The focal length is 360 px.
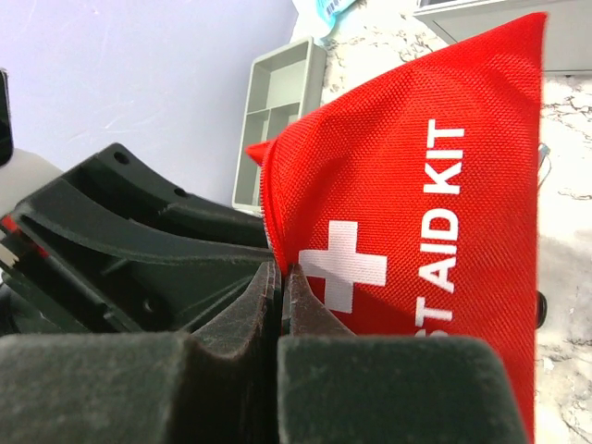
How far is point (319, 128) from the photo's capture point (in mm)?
137

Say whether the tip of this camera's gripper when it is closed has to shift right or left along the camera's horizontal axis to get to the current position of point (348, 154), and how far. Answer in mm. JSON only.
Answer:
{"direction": "right", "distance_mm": 25}

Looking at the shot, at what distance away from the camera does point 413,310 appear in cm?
13.2

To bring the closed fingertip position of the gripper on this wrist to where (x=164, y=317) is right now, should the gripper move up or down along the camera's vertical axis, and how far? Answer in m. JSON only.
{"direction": "down", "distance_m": 0.020}

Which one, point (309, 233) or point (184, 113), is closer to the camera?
point (309, 233)

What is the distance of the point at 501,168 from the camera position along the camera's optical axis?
5.03 inches

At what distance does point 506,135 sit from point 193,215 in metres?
0.133

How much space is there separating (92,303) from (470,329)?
0.148m

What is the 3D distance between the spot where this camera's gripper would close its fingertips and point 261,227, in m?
0.032

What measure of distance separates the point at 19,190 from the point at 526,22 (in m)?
0.212

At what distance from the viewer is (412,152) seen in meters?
0.137

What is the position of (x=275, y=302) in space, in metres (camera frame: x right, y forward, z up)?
(-0.006, 0.099, -0.021)

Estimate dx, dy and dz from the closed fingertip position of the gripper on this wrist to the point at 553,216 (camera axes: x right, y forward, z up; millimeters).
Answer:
(199, 123, 25)

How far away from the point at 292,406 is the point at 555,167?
1.050 ft

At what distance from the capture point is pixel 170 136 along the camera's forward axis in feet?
1.849

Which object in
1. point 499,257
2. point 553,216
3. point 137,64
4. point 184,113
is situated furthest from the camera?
point 184,113

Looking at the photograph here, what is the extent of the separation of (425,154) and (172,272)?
11.1 centimetres

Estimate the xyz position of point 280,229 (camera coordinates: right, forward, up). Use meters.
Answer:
(-0.007, 0.136, -0.002)

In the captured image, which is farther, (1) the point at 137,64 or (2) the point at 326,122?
(1) the point at 137,64

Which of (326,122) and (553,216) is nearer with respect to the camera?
(326,122)

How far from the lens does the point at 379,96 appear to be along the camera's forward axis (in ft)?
0.455

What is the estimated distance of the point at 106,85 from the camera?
1.597ft

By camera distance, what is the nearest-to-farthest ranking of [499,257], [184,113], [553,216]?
[499,257] → [553,216] → [184,113]

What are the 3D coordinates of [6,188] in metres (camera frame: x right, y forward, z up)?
(-0.123, 0.151, 0.015)

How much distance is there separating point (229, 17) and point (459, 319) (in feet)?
1.834

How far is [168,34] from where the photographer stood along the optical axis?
1.649 feet

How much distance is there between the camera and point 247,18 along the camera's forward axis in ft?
1.815
